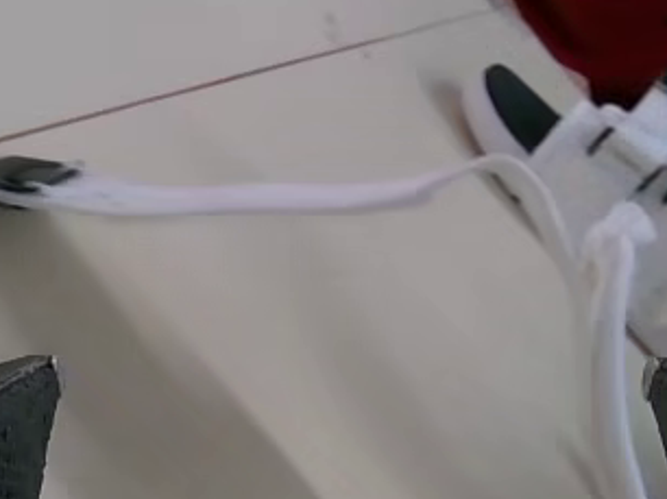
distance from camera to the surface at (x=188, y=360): 19.1 cm
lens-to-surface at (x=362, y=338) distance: 24.8 cm
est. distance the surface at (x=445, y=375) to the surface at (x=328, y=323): 5.0 cm
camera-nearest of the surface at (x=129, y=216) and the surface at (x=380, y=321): the surface at (x=129, y=216)
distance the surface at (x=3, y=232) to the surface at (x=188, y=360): 4.9 cm
